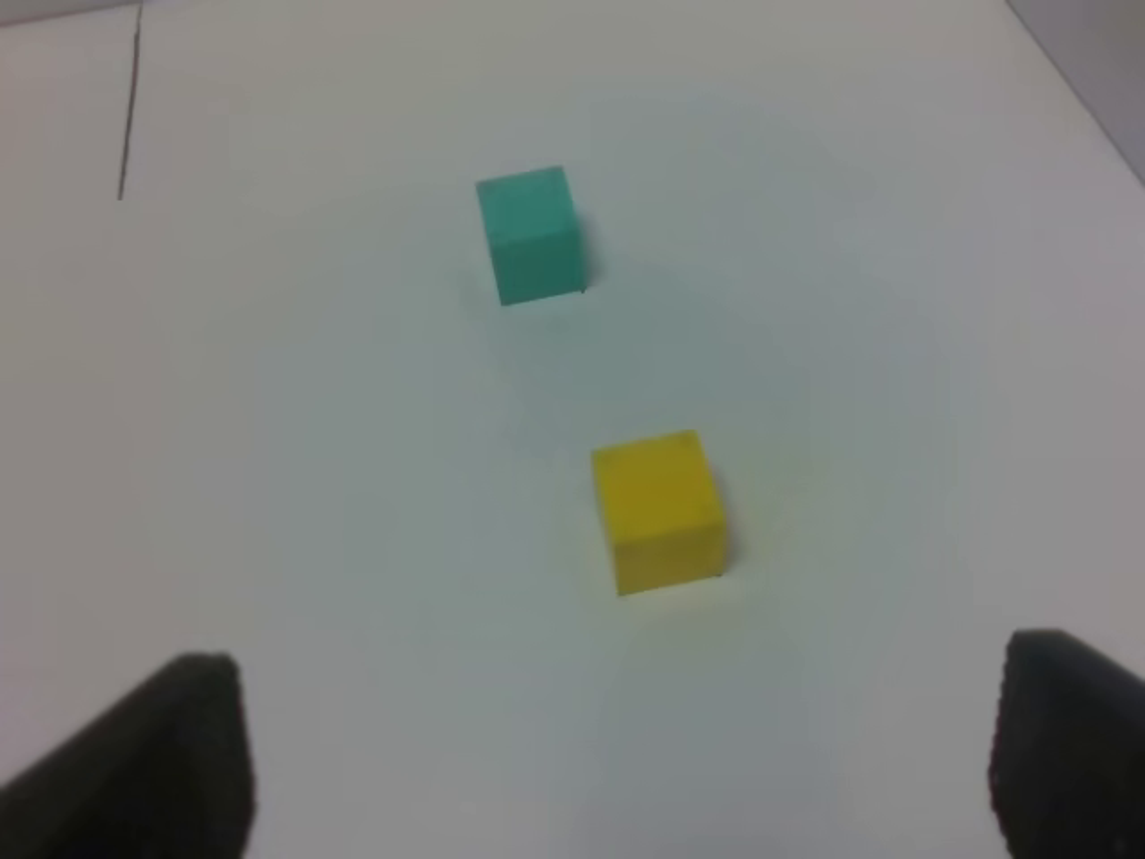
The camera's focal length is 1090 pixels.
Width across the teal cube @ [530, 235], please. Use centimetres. It's about 4 centimetres across.
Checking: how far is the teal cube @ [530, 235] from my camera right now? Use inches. 18 inches from the camera.
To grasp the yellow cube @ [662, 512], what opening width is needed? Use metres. Just about 0.04 metres.
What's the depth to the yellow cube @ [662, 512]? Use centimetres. Around 37 centimetres.
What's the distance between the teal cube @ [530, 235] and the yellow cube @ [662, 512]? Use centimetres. 15 centimetres
